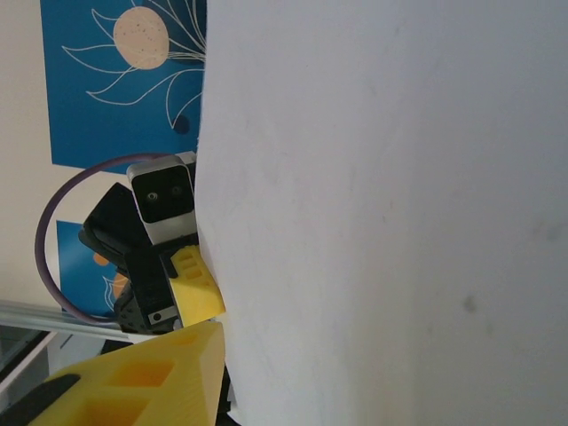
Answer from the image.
(1) Which object has the greater depth, pixel (x=175, y=243) or pixel (x=29, y=63)? Return JSON.
Solution: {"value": "pixel (x=29, y=63)"}
